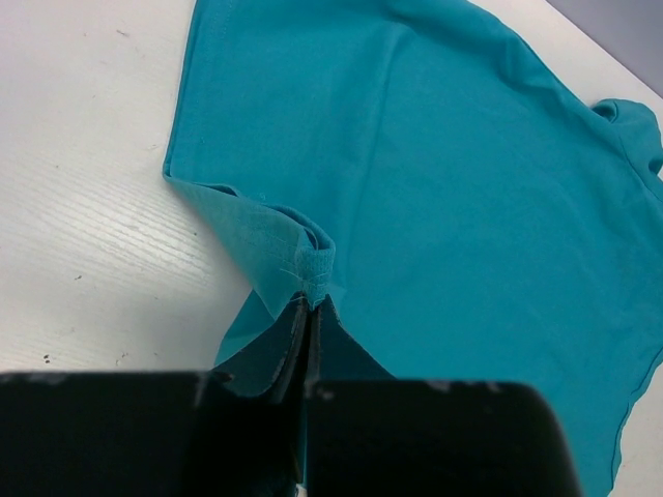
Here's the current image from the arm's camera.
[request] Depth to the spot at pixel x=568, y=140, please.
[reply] ~40.4 cm
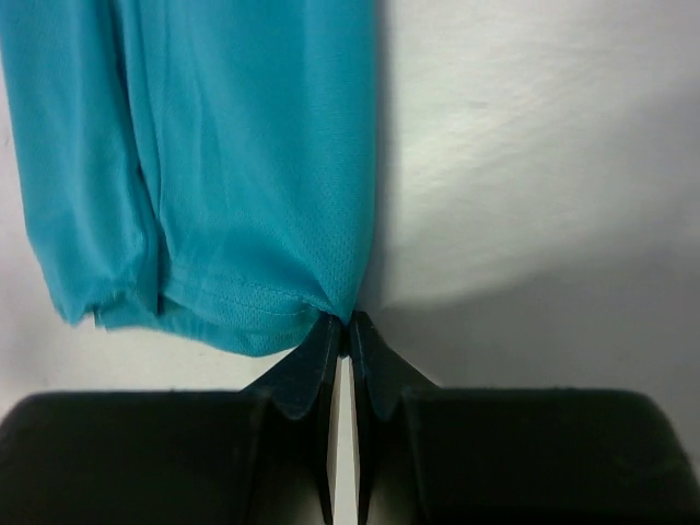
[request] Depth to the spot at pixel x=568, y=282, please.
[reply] ~11.0 cm
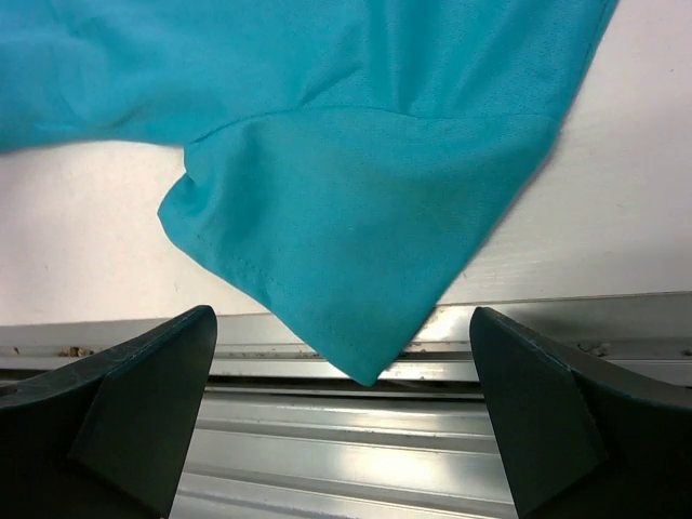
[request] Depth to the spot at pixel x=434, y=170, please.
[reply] ~17.2 cm
